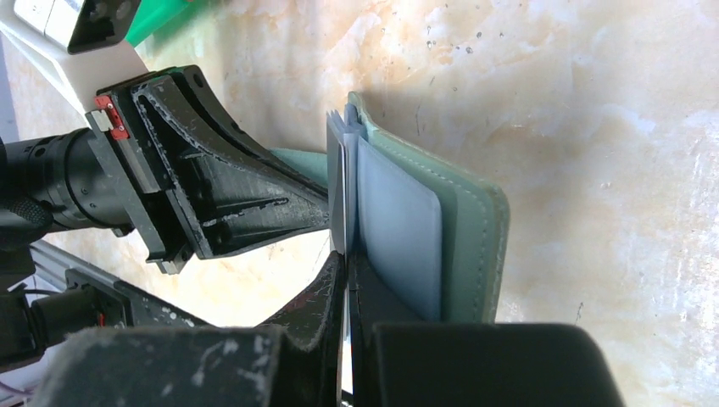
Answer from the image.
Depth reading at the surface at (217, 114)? 205 millimeters
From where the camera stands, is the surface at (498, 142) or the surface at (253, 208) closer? the surface at (498, 142)
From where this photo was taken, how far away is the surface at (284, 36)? 237 millimeters
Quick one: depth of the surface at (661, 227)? 141 millimeters
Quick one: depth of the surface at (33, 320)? 429 millimeters
